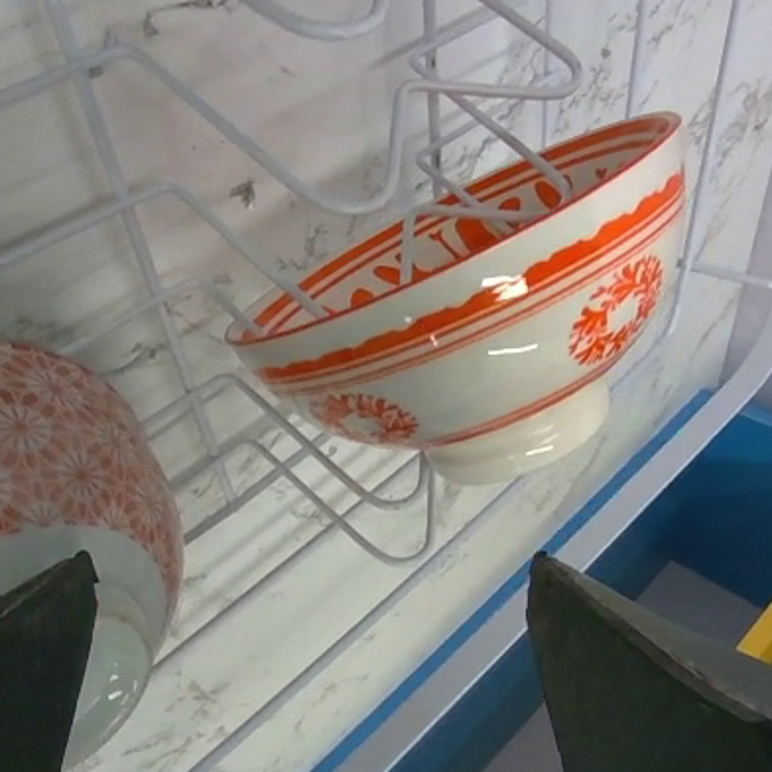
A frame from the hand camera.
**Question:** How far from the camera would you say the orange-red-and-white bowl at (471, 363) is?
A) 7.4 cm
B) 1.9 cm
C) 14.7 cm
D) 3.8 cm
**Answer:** C

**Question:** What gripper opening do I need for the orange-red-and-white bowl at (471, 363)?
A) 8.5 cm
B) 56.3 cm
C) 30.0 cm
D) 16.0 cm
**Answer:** A

